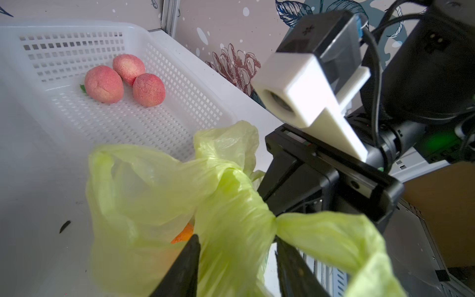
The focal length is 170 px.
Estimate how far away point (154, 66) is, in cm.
41.5
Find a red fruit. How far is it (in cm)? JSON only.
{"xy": [149, 88], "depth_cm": 36.2}
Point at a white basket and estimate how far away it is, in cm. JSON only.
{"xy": [50, 53], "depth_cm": 30.0}
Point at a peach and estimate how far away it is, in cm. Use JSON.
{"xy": [103, 82], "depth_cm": 31.9}
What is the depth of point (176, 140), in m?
0.386
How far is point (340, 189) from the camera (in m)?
0.123
